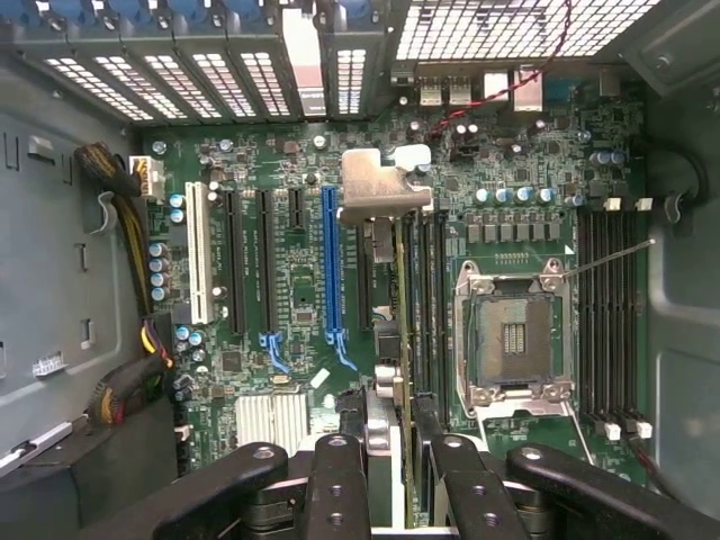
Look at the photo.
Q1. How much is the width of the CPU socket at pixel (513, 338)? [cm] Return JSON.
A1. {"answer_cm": 7.7}

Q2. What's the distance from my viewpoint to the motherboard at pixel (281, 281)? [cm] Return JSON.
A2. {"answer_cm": 28.2}

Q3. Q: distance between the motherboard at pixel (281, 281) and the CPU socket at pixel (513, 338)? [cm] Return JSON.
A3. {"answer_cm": 15.4}

